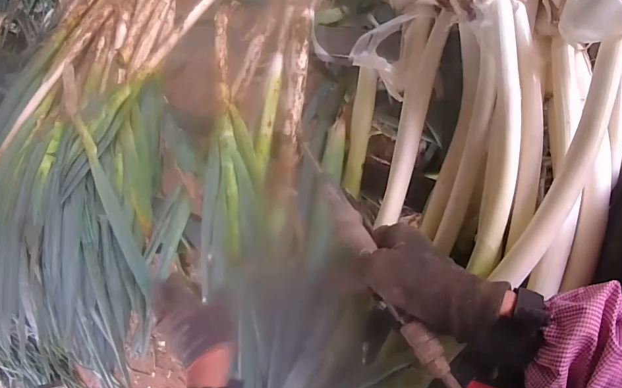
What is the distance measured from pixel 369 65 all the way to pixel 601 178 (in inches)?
11.10

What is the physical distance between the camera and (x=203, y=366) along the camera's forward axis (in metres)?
0.42

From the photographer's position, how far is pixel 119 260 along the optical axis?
2.247ft

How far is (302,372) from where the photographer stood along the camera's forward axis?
0.47 meters

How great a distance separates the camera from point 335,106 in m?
0.51

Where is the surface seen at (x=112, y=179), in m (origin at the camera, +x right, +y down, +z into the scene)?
(-0.354, -0.029, 0.662)

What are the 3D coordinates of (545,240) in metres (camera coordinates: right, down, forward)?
(0.188, 0.036, 0.284)

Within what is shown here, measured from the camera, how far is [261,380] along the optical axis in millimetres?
521

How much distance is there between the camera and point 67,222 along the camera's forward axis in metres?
0.66

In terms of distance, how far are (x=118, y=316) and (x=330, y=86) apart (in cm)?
58.7

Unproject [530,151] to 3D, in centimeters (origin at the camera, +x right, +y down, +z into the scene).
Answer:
(18.4, -3.7, 30.4)

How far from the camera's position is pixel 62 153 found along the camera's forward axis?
0.63 meters

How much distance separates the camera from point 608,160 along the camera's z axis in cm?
28.4

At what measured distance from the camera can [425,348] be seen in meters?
0.28

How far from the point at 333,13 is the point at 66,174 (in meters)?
0.54

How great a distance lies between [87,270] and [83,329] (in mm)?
151
